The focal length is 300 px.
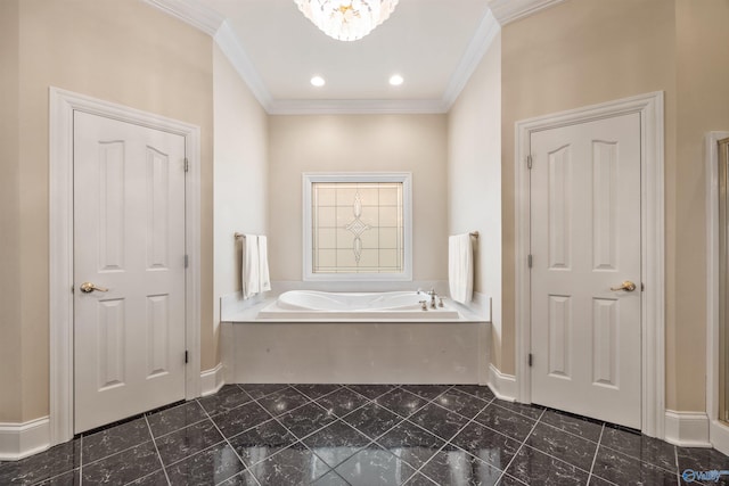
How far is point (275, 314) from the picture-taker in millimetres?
2506

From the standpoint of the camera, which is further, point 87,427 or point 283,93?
point 283,93

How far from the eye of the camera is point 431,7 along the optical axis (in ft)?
7.09

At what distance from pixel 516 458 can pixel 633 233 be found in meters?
1.44

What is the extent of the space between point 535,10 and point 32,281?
3452mm

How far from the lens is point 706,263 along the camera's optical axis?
1668 mm

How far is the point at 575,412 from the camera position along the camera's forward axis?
1969mm

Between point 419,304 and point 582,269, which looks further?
point 419,304

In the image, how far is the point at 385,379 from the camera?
243 cm

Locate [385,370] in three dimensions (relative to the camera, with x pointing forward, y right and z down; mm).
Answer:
(2430, 168, 1017)

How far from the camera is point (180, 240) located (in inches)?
85.0

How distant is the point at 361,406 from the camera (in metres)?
2.09

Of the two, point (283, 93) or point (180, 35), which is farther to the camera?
point (283, 93)

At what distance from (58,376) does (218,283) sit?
38.6 inches

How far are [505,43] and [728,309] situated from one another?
2.09 meters

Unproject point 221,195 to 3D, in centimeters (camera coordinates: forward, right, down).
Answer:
(245, -115, -38)

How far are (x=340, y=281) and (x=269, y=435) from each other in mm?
1956

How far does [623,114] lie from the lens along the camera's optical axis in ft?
5.96

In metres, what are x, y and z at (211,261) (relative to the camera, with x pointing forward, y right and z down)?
(2.30, -1.15, 0.14)

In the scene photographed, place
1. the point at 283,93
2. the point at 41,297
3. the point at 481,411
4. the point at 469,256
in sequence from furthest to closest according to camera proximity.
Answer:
the point at 283,93
the point at 469,256
the point at 481,411
the point at 41,297

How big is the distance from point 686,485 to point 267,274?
10.2 feet

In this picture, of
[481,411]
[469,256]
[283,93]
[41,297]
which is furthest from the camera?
[283,93]

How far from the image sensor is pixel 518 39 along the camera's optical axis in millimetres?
2133
